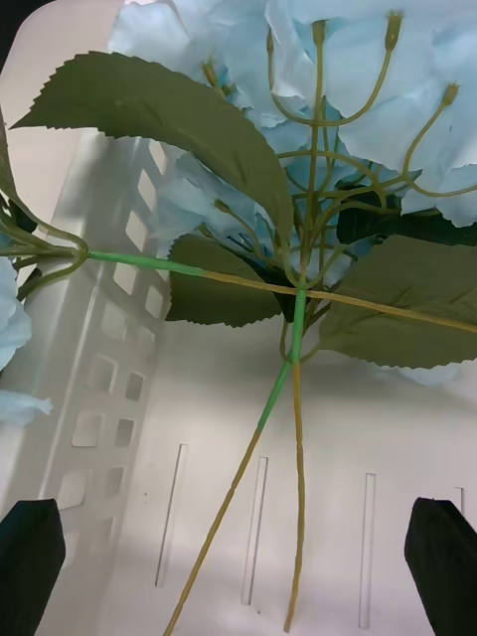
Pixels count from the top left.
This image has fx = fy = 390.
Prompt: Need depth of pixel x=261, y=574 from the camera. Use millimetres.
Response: 208mm

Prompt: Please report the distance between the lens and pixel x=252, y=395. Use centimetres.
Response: 23.8cm

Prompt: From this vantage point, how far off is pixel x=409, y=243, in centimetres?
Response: 16.2cm

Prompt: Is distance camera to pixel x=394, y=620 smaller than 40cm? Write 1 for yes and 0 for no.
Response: 1

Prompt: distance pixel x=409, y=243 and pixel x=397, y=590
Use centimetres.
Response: 17.8cm

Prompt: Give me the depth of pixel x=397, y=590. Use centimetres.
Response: 20.0cm

